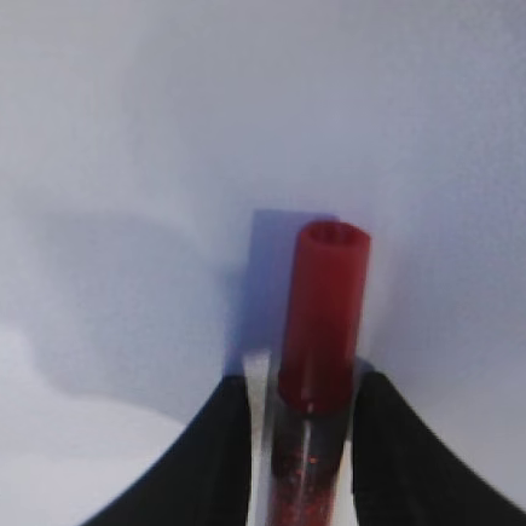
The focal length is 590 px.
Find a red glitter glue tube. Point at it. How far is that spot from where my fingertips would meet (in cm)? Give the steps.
Where the fingertips would meet: at (298, 391), depth ≈ 12.1 cm
Red glitter glue tube: at (331, 248), depth ≈ 9.3 cm
Ahead = object depth − fingertip depth = 9.3 − 12.1 = -2.8 cm
Right of the fingertips ≈ 0.6 cm
Down from the fingertips ≈ -2.8 cm
Distance = √(ahead² + right² + down²) = √((-2.8)² + 0.6² + (-2.8)²) = 4.0 cm
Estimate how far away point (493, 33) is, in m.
0.09
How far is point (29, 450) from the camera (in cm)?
12.3
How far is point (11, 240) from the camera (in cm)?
10.0
